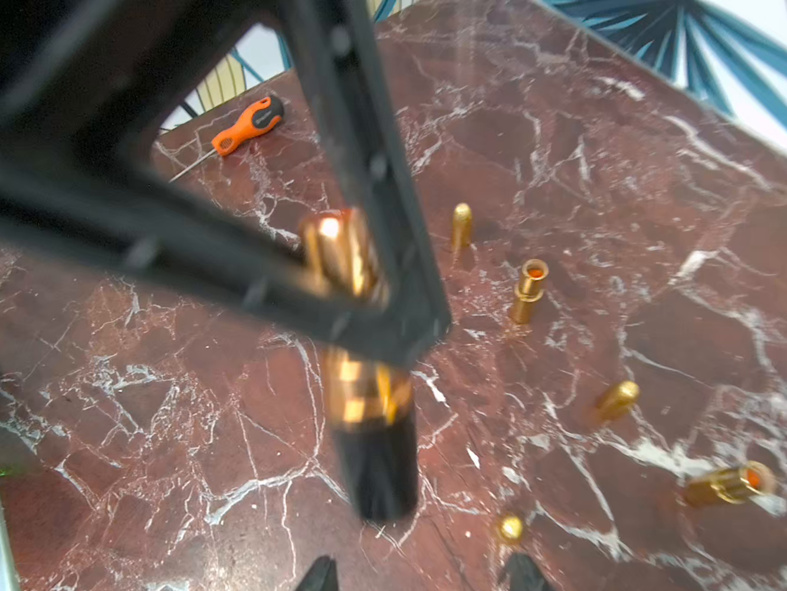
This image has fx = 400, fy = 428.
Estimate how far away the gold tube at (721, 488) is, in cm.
24.3
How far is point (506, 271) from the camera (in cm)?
34.8
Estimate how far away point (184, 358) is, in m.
0.333
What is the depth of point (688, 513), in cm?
26.4
